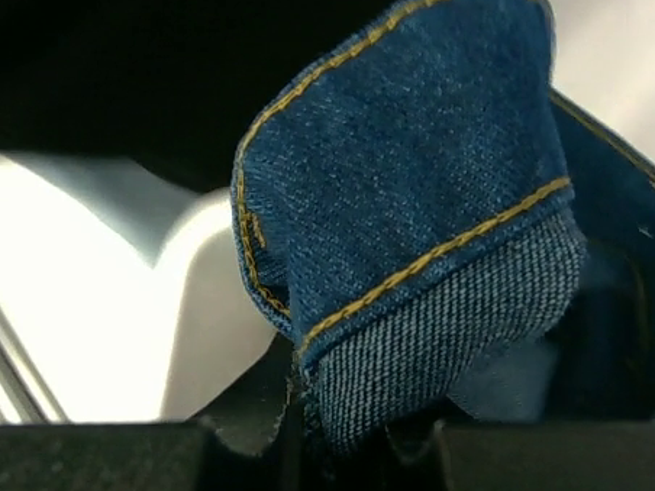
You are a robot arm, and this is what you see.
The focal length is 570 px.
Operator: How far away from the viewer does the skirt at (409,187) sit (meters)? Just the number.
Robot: 0.086
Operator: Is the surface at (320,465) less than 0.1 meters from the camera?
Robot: yep
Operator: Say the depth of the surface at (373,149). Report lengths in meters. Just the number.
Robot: 0.087
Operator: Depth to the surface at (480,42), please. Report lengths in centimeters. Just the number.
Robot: 8.6
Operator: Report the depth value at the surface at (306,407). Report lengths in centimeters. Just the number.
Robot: 8.6
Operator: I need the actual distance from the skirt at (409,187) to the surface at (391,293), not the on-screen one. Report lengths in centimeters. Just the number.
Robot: 1.6
